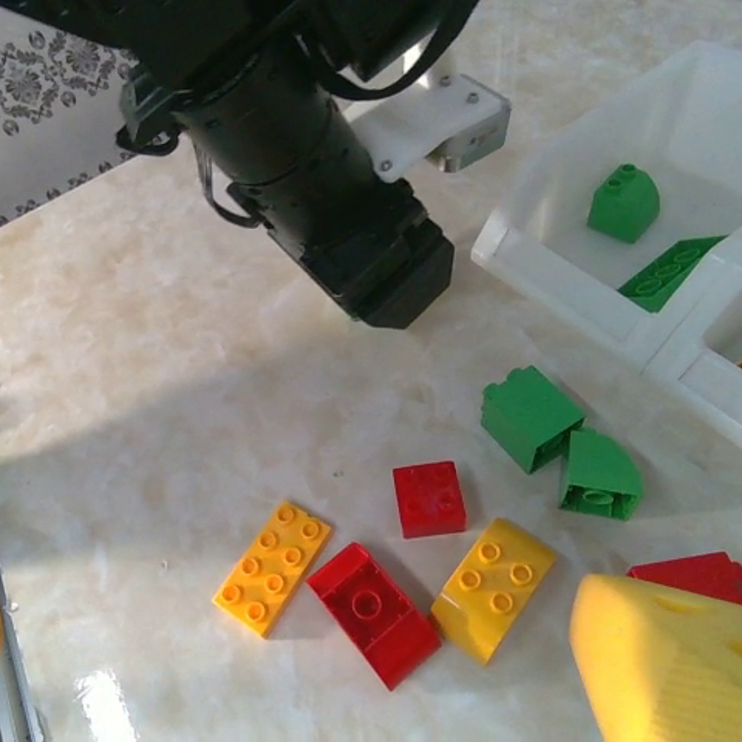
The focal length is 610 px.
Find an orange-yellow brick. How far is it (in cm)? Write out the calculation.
Position in the image: (260, 586)
Endpoints: (238, 618), (310, 516)
Size in pixels = sqrt((310 - 238)^2 + (618 - 516)^2) = 125 px
Actual size ≈ 6.2 cm
Depth = focal length * actual size / size in pixels = 610 * 6.2 / 125 = 30.3 cm
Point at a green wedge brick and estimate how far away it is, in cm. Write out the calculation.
Position in the image: (527, 413)
Endpoints: (500, 442), (557, 388)
Size in pixels = sqrt((557 - 500)^2 + (442 - 388)^2) = 79 px
Actual size ≈ 4.0 cm
Depth = focal length * actual size / size in pixels = 610 * 4.0 / 79 = 30.9 cm
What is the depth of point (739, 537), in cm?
27.9
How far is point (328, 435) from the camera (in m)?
0.36
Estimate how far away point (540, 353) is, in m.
0.36
